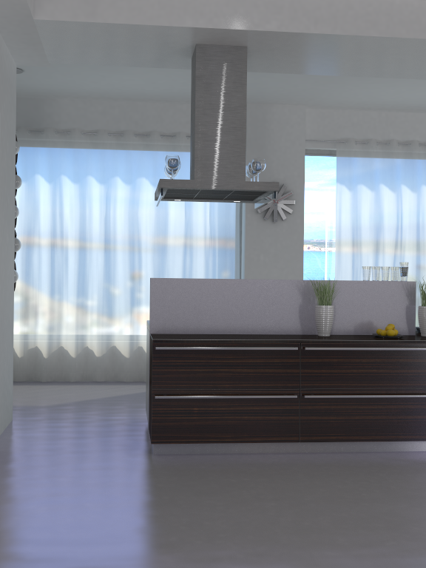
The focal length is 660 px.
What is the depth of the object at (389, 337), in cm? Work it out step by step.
Opposite edges: (371, 336), (403, 336)
Physical size: about 25.2 cm
Size in the image = 403 - 371 = 32 px
Depth = focal length * physical size / size in the image = 660 * 25.2 / 32 = 519.8 cm
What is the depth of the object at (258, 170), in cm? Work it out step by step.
Opposite edges: (257, 160), (257, 181)
Physical size: about 18.1 cm
Size in the image = 181 - 160 = 21 px
Depth = focal length * physical size / size in the image = 660 * 18.1 / 21 = 568.9 cm
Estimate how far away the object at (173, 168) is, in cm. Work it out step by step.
Opposite edges: (173, 155), (172, 179)
Physical size: about 19.8 cm
Size in the image = sqrt((173 - 172)^2 + (179 - 155)^2) = 24 px
Depth = focal length * physical size / size in the image = 660 * 19.8 / 24 = 544.5 cm
